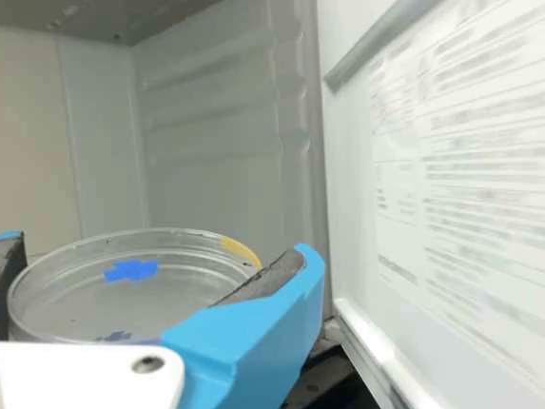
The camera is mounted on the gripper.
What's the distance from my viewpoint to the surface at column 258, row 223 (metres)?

About 0.386 m

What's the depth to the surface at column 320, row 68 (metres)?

About 0.311 m

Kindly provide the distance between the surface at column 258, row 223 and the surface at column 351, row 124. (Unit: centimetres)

About 15.6 cm

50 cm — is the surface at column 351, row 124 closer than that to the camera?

Yes

